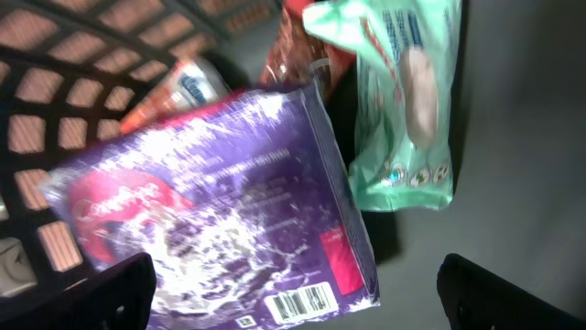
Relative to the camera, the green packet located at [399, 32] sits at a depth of 137 mm.
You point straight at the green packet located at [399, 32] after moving 49 mm to the right and 67 mm up.
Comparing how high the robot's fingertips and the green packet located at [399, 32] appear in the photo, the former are lower.
